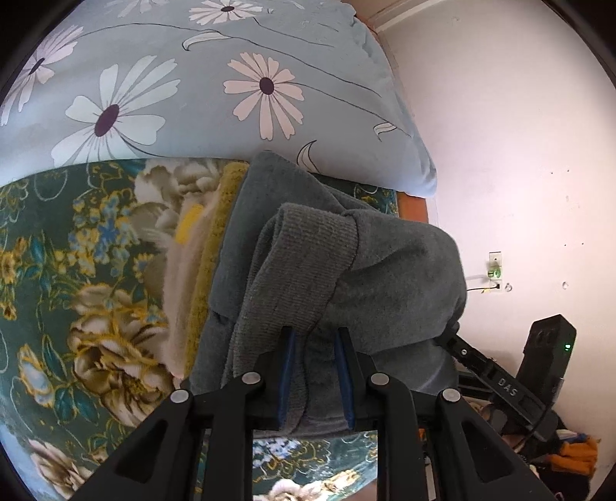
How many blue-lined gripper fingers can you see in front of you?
Two fingers

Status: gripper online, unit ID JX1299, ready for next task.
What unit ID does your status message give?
The unit ID is JX1299.

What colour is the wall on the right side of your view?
The wall is white.

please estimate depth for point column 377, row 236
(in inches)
5.3 inches.

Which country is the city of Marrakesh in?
Morocco

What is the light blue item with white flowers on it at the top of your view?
It is a pillow with a daisy print.

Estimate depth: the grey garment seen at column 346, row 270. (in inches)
4.9 inches.

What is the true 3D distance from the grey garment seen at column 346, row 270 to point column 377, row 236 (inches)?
1.2 inches.

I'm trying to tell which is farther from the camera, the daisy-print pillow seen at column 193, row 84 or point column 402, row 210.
Point column 402, row 210.

